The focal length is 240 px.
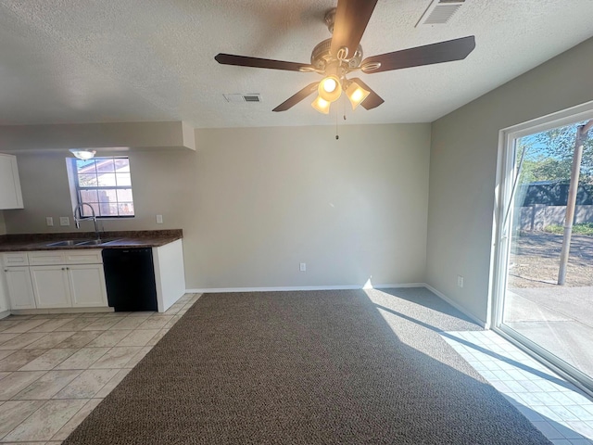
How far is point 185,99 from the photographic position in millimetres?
2428

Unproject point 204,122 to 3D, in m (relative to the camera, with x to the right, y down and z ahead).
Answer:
(-1.24, -1.34, 3.18)

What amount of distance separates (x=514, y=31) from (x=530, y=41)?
0.22 meters

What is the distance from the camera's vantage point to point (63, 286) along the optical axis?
3.04 m

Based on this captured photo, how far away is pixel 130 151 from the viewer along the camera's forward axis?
3355 mm

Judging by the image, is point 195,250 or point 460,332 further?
point 195,250

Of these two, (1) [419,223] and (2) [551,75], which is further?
(1) [419,223]

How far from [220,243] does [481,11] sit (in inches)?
139

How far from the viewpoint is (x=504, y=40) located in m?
1.58

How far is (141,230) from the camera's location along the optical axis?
11.7 ft

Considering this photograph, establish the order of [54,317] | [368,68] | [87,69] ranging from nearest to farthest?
1. [368,68]
2. [87,69]
3. [54,317]

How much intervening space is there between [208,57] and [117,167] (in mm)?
2797

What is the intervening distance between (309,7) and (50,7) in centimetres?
137

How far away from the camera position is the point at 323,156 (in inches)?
137

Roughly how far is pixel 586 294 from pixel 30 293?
5.79 metres

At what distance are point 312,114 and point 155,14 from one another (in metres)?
1.95

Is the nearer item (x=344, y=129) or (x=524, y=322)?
(x=524, y=322)

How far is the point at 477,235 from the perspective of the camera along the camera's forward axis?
8.70ft

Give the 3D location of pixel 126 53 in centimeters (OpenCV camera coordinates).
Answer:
(-118, -118, 165)

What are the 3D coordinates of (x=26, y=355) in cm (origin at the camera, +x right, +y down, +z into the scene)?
(-260, 128, 228)

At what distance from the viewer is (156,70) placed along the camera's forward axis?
1871mm

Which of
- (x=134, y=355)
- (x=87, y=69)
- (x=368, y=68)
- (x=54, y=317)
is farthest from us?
(x=54, y=317)

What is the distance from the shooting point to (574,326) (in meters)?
1.92
